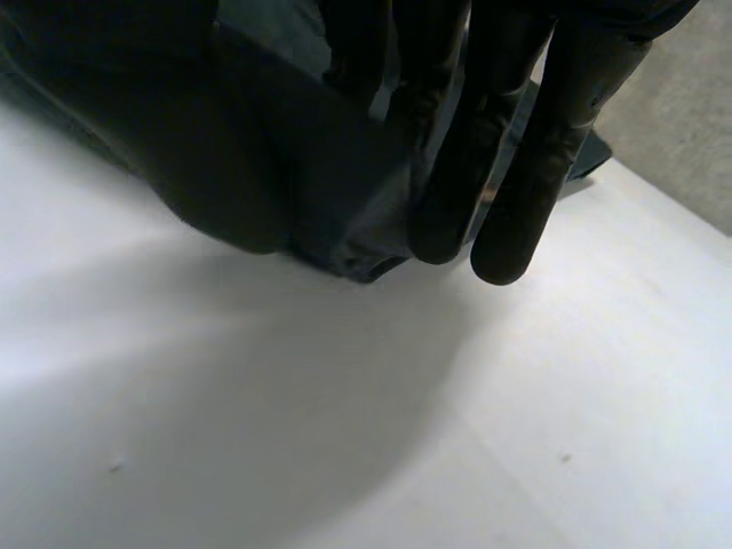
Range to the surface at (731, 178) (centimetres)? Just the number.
49.3
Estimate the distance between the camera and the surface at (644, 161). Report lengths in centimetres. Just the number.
54.4
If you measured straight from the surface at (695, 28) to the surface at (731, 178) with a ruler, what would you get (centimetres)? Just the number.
17.0
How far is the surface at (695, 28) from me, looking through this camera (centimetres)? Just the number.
48.8
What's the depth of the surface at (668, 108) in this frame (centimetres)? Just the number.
51.8
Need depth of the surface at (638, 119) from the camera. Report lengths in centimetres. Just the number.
54.0
